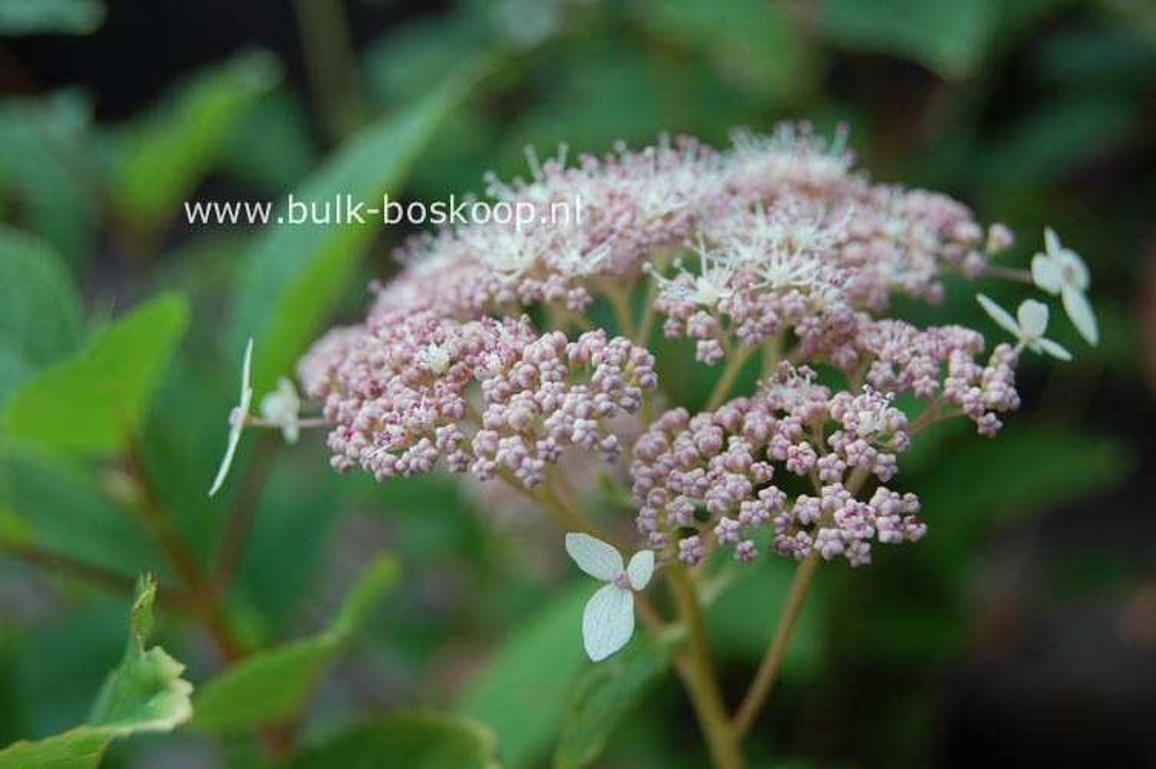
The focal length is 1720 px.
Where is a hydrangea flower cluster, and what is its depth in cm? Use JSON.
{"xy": [715, 291], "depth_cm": 20.5}
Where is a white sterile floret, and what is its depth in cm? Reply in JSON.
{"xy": [235, 420], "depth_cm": 21.3}
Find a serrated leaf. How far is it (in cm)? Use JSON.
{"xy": [329, 249], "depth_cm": 25.1}
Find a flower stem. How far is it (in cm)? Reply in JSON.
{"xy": [775, 649], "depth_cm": 21.3}
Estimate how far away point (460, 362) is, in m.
0.201
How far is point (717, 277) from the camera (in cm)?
20.7
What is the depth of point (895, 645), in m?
0.350
